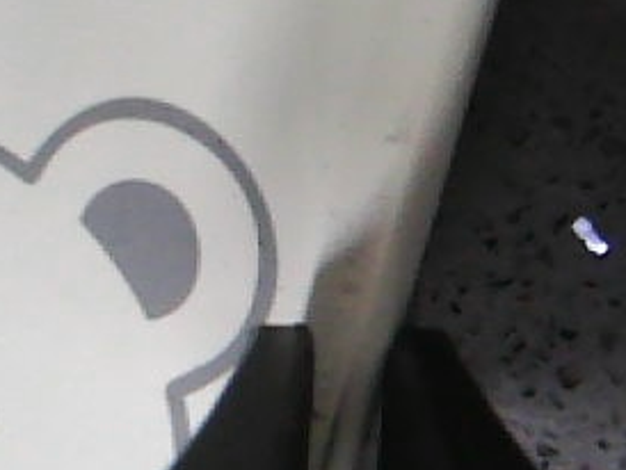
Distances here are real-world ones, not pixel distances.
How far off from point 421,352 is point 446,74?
3.1 centimetres

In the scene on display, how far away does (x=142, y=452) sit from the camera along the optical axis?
0.147m

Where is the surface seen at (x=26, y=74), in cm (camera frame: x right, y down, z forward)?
(-3.6, -2.0, 14.2)

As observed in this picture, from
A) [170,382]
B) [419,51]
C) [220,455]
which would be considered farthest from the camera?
[170,382]

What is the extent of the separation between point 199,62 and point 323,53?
0.016 metres

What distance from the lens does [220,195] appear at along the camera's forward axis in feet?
0.443

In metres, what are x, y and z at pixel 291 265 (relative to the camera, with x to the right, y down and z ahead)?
(-0.003, 0.004, 0.133)

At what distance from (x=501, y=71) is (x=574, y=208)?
0.017 meters

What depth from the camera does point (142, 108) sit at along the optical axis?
5.38 inches

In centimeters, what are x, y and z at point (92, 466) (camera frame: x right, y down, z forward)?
(-2.8, 3.0, 15.1)

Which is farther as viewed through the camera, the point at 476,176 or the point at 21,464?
the point at 21,464

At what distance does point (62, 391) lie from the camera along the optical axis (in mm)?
150

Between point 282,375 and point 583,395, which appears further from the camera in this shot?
point 583,395

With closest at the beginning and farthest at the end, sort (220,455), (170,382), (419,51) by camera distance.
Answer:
(220,455)
(419,51)
(170,382)

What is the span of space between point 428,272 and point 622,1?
0.125ft

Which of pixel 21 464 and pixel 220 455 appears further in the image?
pixel 21 464

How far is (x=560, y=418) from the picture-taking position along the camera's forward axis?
131 mm

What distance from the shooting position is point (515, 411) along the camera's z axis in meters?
0.133

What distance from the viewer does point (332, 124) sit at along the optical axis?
127mm

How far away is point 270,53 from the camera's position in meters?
0.128

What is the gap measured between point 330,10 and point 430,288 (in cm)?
3.5

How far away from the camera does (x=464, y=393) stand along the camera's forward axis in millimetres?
102
